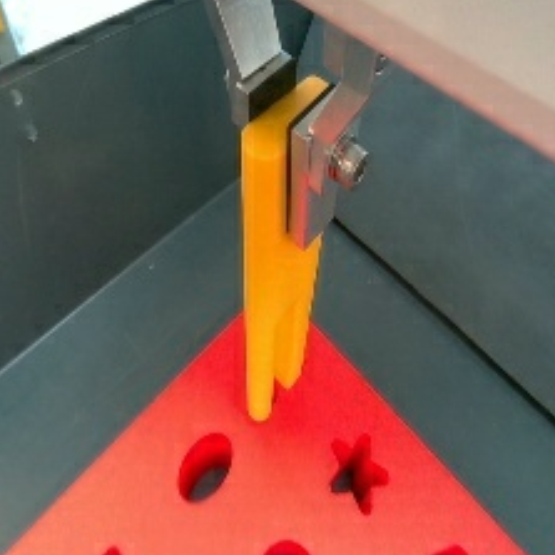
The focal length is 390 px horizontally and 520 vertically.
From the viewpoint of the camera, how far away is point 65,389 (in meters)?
0.301

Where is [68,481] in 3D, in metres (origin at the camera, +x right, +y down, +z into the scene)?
(-0.149, 0.109, 0.269)

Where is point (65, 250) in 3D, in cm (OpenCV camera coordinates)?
(-17.5, -1.7, 31.4)

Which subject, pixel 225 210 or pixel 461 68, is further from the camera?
pixel 225 210

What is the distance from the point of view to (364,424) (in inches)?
10.09

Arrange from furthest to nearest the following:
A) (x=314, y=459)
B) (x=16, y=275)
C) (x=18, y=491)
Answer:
(x=16, y=275)
(x=18, y=491)
(x=314, y=459)

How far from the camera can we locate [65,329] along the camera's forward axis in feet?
1.071

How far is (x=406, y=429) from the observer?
257 mm

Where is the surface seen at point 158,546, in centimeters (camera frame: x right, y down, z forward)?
(-6.7, 11.3, 21.2)

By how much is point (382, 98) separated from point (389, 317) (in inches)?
6.35

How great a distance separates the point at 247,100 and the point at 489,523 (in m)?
0.233

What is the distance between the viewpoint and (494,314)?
335 millimetres

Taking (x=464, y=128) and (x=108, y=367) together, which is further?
(x=464, y=128)

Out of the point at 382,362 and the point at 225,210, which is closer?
the point at 382,362

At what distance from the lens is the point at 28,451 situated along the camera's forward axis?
0.276 metres

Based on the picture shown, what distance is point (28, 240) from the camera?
0.952 feet

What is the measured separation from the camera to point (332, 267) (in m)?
0.383

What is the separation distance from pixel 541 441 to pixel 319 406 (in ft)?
0.635

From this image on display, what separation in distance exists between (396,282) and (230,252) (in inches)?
6.44

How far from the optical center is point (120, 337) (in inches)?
12.87

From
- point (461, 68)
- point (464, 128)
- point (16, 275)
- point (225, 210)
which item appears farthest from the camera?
point (225, 210)

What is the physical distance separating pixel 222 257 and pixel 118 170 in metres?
0.111

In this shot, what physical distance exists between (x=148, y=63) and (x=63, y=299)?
0.166m
